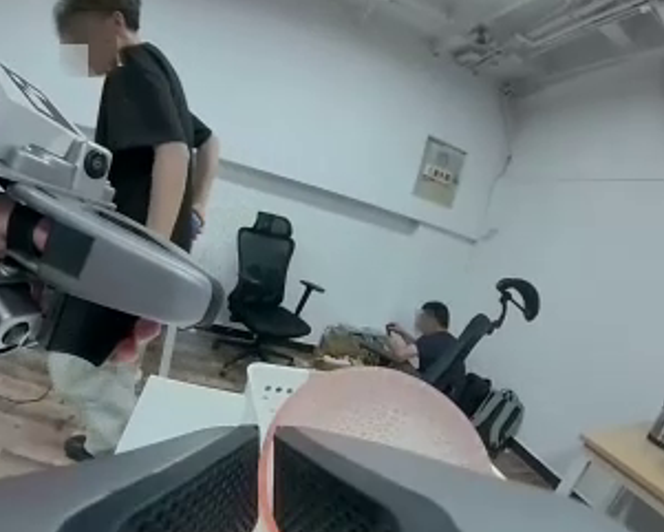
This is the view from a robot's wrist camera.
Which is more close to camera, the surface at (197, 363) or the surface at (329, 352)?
the surface at (197, 363)
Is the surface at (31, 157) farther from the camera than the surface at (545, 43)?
no
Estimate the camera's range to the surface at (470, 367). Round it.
308 cm
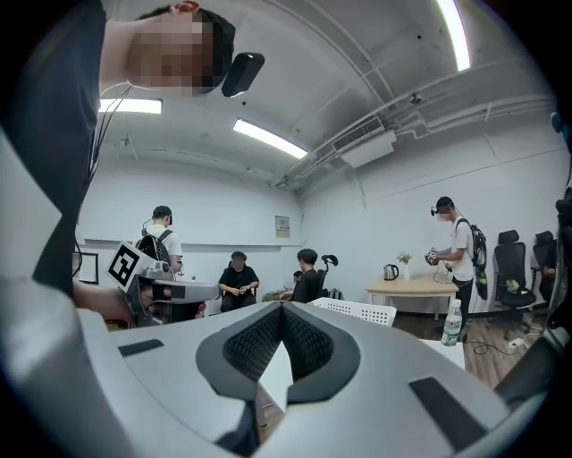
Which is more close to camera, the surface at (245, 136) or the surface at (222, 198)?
the surface at (245, 136)
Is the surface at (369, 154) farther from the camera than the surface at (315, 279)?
yes
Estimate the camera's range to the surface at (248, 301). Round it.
212 cm
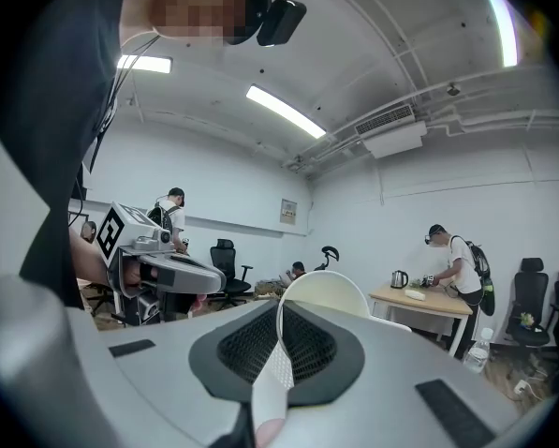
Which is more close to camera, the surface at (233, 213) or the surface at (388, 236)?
the surface at (388, 236)
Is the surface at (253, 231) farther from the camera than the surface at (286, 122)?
yes
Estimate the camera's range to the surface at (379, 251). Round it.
215 cm
